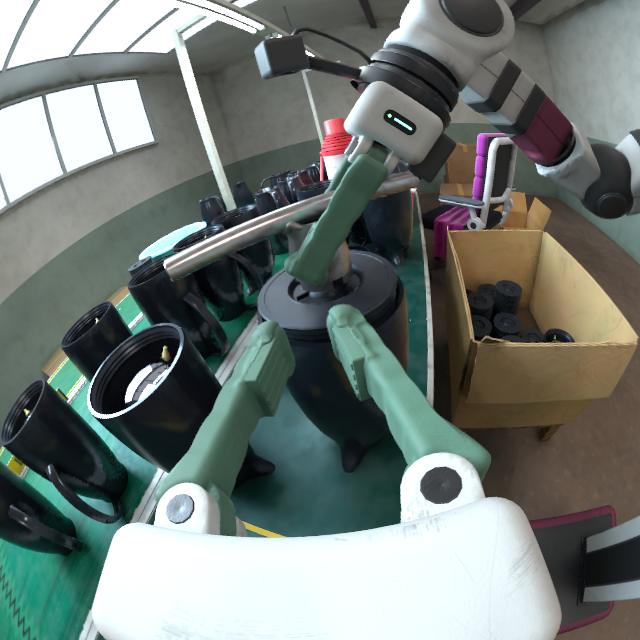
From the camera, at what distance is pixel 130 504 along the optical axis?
302 mm

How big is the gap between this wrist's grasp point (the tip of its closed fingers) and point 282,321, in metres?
0.064

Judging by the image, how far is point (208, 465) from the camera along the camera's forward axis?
0.069 m

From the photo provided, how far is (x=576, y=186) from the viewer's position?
6.53 inches

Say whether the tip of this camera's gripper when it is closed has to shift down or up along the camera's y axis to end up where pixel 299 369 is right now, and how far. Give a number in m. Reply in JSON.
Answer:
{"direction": "down", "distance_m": 0.028}

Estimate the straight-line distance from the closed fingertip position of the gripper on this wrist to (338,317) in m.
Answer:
0.024

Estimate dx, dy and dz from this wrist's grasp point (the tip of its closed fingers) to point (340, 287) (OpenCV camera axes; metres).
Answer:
(0.021, -0.036, 0.083)

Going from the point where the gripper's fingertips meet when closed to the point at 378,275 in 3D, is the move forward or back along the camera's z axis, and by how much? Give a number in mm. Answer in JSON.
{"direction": "forward", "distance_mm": 80}

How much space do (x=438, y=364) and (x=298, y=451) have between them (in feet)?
3.651

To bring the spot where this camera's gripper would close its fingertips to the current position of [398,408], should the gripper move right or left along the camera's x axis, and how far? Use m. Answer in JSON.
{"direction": "right", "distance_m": 0.027}

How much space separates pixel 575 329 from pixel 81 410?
5.292 feet

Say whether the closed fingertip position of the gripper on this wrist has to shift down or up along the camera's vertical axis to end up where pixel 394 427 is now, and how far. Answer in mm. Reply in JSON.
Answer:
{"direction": "down", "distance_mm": 23}

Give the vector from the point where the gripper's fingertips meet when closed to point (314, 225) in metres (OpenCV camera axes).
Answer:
(0.001, -0.068, 0.026)

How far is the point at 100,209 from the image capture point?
2.036m

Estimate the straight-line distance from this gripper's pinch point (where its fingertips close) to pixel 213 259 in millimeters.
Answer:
88

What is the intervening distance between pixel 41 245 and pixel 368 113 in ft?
9.638

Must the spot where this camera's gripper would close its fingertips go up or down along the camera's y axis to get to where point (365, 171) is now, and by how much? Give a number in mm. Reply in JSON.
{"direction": "up", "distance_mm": 87}

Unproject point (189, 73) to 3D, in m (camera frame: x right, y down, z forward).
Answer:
(-0.640, -1.210, 0.834)

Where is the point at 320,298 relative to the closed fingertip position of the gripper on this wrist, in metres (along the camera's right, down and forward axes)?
(0.005, -0.027, 0.082)

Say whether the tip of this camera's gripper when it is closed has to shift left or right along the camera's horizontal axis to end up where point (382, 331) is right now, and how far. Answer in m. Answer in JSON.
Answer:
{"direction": "right", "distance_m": 0.049}
